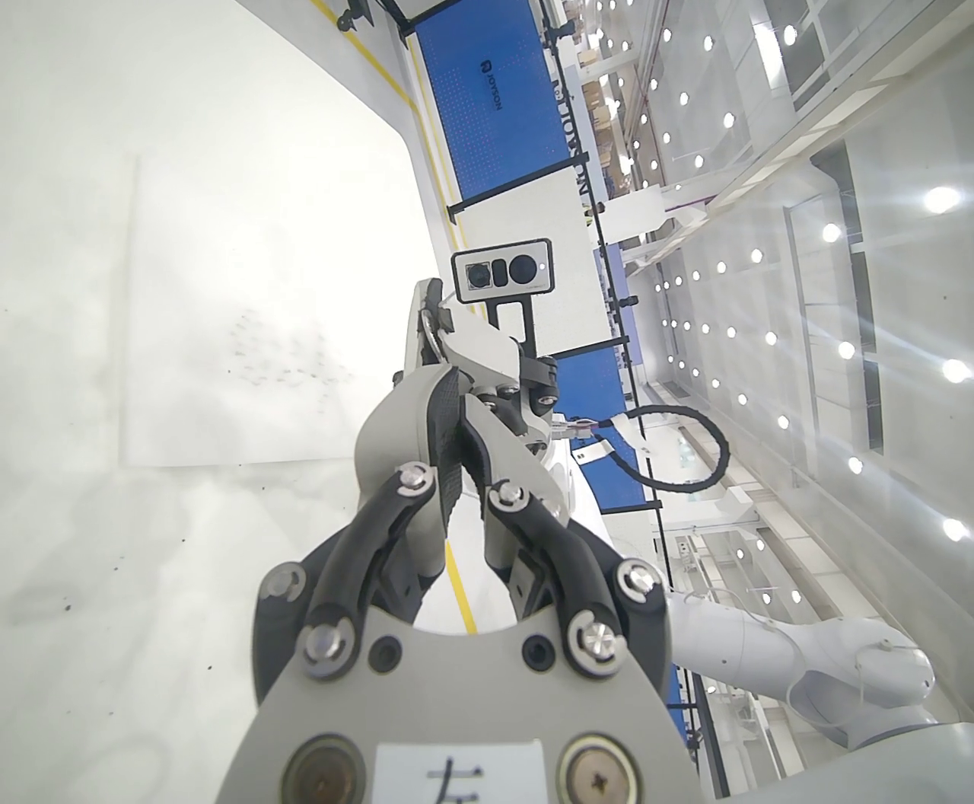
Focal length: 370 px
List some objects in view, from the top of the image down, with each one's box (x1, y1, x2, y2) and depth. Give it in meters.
1. blue barrier panel: [417, 0, 570, 199], 2.735 m
2. white barrier panel: [374, 0, 442, 19], 2.655 m
3. white barrier panel: [459, 168, 612, 354], 2.952 m
4. white barrier panel: [590, 185, 667, 244], 4.230 m
5. blue barrier panel: [555, 347, 646, 509], 3.053 m

